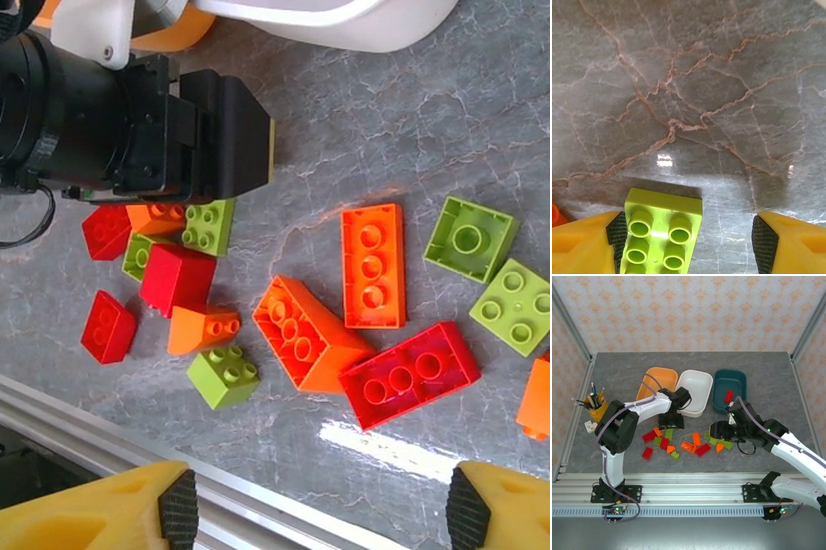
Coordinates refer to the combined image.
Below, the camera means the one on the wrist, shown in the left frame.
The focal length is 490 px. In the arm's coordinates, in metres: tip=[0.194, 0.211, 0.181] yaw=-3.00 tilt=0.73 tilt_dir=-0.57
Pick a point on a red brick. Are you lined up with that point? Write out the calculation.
Red brick: at (409, 375)
Where the gripper would land, going straight down: (518, 370)
Gap right in the picture ≈ -0.048 m
Gap up in the picture ≈ -0.004 m
Picture right, in the arm's axes = (cos(yaw), sin(yaw)) = (cos(-3.00), sin(-3.00)) = (-0.990, -0.141)
Picture up, in the arm's axes = (-sin(yaw), cos(yaw)) = (0.141, -0.990)
Move = gap right × picture right + gap up × picture up = -0.048 × (-0.990, -0.141) + (-0.004) × (0.141, -0.990) = (0.047, 0.011) m
New position = tip + move = (0.194, 0.211) + (0.047, 0.011) = (0.241, 0.222) m
Length of the move = √(0.047² + 0.011²) = 0.048 m
Lined up (within 0.02 m)? 0.048 ≥ 0.02, so no
